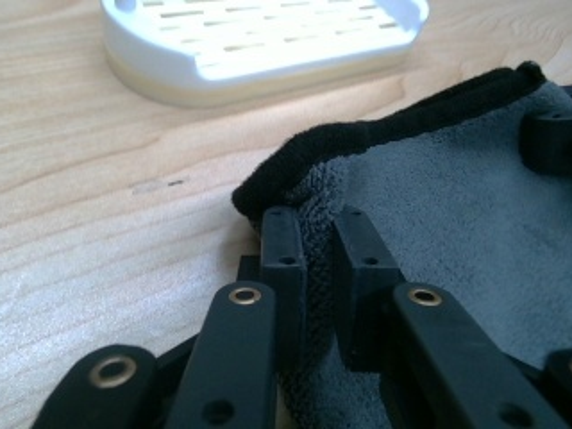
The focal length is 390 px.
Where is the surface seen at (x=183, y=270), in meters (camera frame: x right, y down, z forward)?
(-0.031, 0.017, 0.115)

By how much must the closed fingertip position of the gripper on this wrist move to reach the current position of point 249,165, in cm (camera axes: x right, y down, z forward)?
(-2.0, -2.6, 3.2)

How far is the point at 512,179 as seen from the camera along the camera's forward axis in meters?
0.167

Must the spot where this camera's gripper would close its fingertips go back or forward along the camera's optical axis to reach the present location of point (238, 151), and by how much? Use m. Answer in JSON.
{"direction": "forward", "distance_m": 0.035}

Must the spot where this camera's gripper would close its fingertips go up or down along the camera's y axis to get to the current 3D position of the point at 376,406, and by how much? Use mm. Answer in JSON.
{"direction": "down", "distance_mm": 36}

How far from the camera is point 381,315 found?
0.247 ft

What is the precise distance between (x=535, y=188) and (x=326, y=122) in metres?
0.094

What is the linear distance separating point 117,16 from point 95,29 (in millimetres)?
43

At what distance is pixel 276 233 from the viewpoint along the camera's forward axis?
3.49 inches

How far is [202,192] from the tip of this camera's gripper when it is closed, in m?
0.043

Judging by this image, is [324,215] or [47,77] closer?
[324,215]

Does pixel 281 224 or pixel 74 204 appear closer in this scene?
pixel 281 224

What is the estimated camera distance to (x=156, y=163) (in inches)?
5.31

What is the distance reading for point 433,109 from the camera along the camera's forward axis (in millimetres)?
142

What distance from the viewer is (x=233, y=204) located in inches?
5.00

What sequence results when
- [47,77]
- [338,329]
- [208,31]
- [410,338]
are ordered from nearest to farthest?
[410,338], [338,329], [47,77], [208,31]

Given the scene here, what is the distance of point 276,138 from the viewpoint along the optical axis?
0.158 m

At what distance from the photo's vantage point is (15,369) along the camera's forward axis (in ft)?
0.294

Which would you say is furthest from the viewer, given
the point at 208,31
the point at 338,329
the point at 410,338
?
the point at 208,31

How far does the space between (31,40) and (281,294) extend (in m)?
0.155

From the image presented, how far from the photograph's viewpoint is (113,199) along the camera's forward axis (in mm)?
122

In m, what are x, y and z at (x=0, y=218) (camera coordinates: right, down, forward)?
(-0.083, 0.001, 0.109)

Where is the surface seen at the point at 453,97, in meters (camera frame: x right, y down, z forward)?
(0.063, -0.044, 0.147)

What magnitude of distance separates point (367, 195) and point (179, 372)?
0.089 metres

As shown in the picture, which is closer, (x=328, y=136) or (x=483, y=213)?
(x=328, y=136)

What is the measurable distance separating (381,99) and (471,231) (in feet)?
0.269
